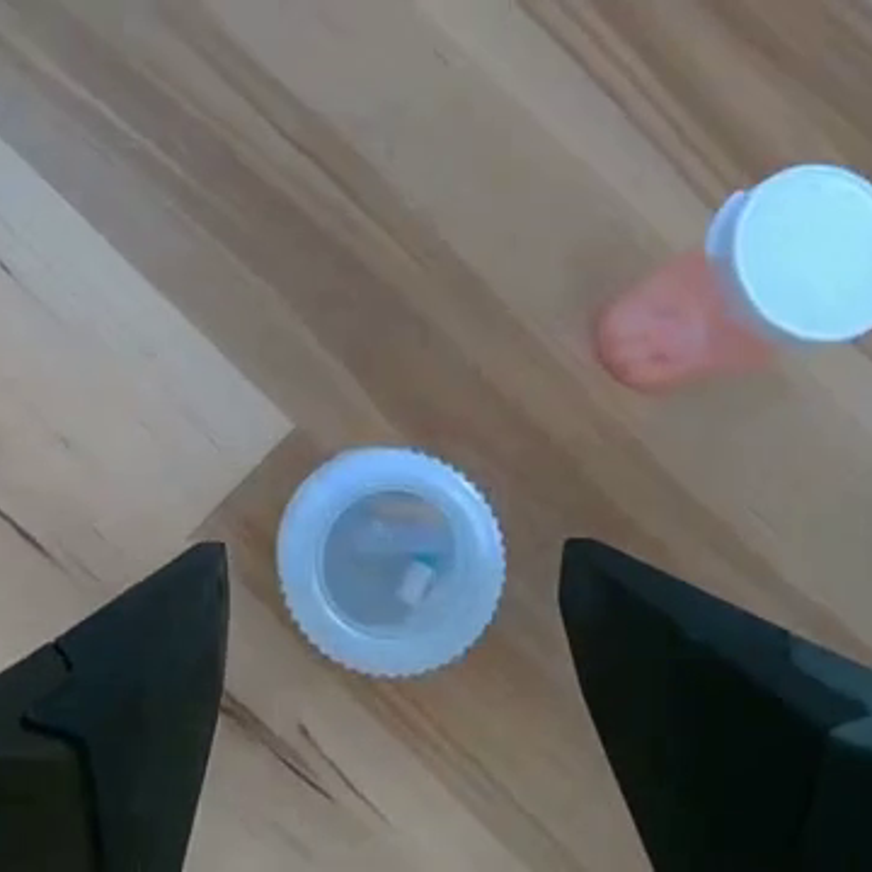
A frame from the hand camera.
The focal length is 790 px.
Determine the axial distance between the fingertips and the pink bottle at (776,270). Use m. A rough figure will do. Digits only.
0.02
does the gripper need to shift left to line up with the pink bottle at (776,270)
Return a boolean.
false
